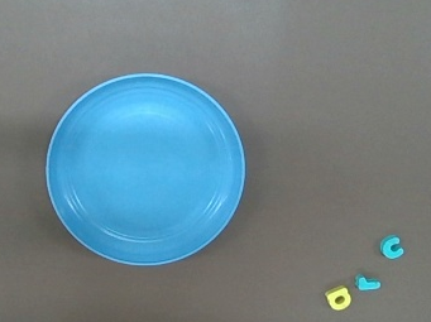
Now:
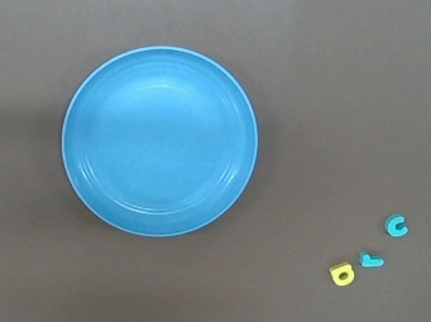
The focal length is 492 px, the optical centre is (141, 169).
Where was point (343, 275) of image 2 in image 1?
[339, 299]
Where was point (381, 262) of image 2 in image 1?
[377, 284]
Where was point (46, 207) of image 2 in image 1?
[33, 238]
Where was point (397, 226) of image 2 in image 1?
[392, 248]
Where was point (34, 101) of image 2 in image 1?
[18, 132]
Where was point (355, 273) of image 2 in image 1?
[352, 297]
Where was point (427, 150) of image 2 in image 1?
[420, 170]
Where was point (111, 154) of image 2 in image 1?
[98, 183]
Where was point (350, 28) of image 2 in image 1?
[335, 49]
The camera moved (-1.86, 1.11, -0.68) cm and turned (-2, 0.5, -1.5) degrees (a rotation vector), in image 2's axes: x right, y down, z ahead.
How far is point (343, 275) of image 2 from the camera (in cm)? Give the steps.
Match in image 1: (339, 299)
Lens distortion: small
Without the rotation = (339, 299) rotated by (2, -0.5, 1.5) degrees = (329, 285)
Shift in x = 329 − 343 = -14 px
Pixels from centre = 329 − 141 = 188 px
Depth = (focal length × move right − pixels from centre × move ahead) / shift = (492 × (-1.86) − 188 × (-0.68)) / (-14) = (-915.12 − (-127.84)) / (-14) = -787.28 / (-14) = 56.2 cm
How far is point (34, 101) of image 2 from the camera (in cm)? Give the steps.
Match in image 1: (18, 132)
Lens distortion: small
Without the rotation = (18, 132) rotated by (2, -0.5, 1.5) degrees = (14, 111)
Shift in x = 14 − 34 = -20 px
Pixels from centre = 14 − 141 = -127 px
Depth = (focal length × move right − pixels from centre × move ahead) / shift = (492 × (-1.86) − (-127) × (-0.68)) / (-20) = (-915.12 − 86.36) / (-20) = -1001.48 / (-20) = 50.1 cm
